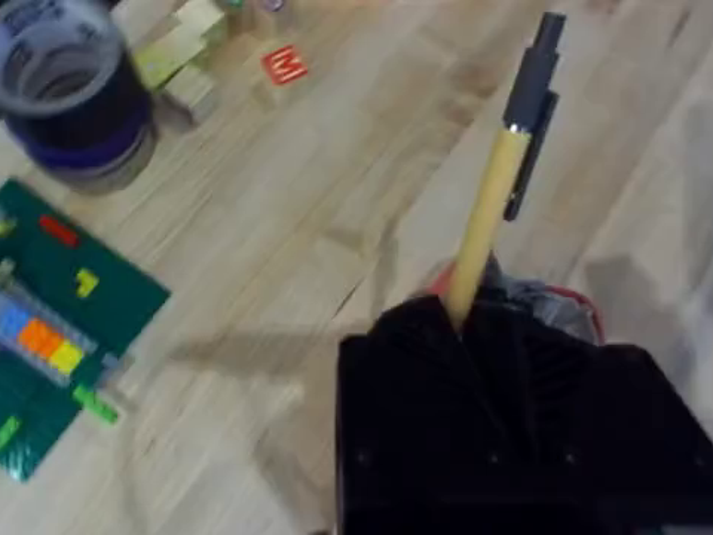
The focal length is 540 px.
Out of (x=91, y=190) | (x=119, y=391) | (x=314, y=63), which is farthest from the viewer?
(x=314, y=63)

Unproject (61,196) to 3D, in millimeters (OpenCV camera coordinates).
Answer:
(-231, -55, 413)

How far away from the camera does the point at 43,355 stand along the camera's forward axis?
1.071 ft

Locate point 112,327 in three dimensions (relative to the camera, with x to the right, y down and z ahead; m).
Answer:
(-0.180, 0.044, 0.389)

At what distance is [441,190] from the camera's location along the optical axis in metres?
0.45

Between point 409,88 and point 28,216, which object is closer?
point 28,216

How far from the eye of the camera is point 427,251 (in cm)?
43.4

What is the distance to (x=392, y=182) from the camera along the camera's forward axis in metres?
0.45

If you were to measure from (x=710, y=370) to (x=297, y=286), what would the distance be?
325 mm

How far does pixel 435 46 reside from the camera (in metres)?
0.49

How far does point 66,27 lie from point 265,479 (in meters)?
0.34

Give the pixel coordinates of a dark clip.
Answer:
[531,161]

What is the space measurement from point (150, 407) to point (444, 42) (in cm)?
39.2

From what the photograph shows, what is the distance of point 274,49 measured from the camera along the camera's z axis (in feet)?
1.54

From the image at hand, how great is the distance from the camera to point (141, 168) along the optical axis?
16.63 inches

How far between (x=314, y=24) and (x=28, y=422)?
393 mm

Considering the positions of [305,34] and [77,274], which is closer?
[77,274]

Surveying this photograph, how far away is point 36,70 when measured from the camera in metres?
0.38
